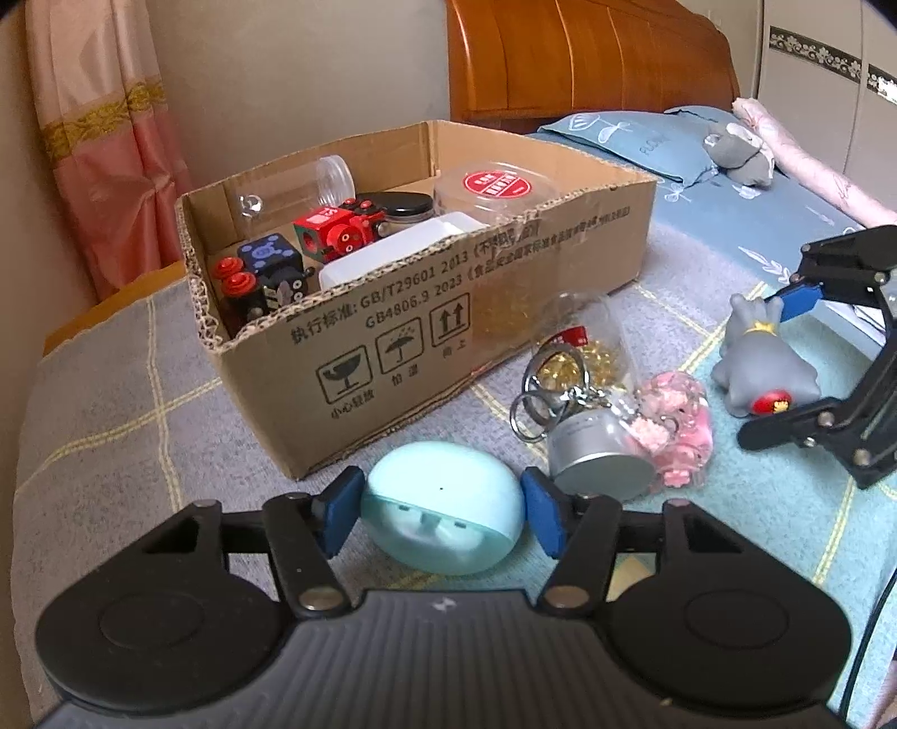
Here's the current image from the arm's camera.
Operator: checking depth order, the cardboard box or the mint-green case nearer the camera? Return JSON.
Robot: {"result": "mint-green case"}
Operator: checking depth order, the bed cover or the pink keychain nearer the camera? Return JSON.
Robot: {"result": "pink keychain"}
Operator: Edge to edge, how wide is the mint-green case? (Unit: meters) Return JSON.
Robot: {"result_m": 0.053}
Operator: Next, the distance between the bed cover located at (112, 405) and the mint-green case located at (443, 516). (Unit: meters) Return JSON.
Robot: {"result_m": 0.220}
